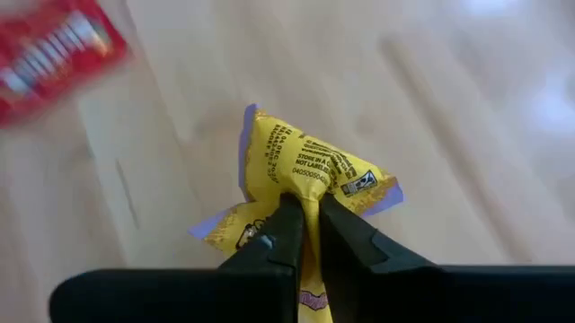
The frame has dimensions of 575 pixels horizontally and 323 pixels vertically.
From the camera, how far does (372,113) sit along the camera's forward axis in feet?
0.53

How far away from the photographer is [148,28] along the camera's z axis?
0.17 meters

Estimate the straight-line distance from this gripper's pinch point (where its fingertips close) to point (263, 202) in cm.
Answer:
2.0

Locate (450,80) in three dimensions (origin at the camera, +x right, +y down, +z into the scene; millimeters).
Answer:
(94, -46, 167)

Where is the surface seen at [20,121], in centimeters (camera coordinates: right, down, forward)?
(-14.7, -2.1, 16.0)

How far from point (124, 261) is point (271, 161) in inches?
3.77

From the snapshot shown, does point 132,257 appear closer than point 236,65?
Yes

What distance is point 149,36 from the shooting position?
17.3 centimetres

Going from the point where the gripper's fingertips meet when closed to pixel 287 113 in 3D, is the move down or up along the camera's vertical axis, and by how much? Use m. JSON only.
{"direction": "up", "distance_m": 0.044}

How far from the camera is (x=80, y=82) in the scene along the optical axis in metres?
0.17

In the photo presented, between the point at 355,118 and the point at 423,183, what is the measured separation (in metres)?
0.05

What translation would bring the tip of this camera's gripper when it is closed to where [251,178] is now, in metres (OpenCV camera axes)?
(-0.024, -0.011, 0.004)

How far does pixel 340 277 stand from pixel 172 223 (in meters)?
0.10

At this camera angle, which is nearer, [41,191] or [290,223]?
[290,223]

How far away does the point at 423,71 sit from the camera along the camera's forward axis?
16.8 centimetres

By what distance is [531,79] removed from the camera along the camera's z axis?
6.58 inches

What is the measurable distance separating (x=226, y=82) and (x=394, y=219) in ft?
0.38

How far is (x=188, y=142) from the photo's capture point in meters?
0.16

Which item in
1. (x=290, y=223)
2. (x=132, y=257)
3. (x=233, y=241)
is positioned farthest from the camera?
(x=132, y=257)

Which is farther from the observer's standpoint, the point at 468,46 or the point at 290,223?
the point at 468,46

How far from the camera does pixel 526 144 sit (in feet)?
0.52

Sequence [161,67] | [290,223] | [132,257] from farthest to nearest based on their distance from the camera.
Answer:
[161,67], [132,257], [290,223]

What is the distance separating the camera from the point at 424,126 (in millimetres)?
160

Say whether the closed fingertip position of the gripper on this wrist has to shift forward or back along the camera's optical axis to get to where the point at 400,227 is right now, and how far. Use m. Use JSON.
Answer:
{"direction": "forward", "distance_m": 0.038}

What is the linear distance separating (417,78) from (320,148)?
0.10 meters

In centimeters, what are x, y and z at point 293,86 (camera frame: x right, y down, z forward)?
(0.4, -4.1, 16.6)

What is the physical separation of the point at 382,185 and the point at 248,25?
0.419ft
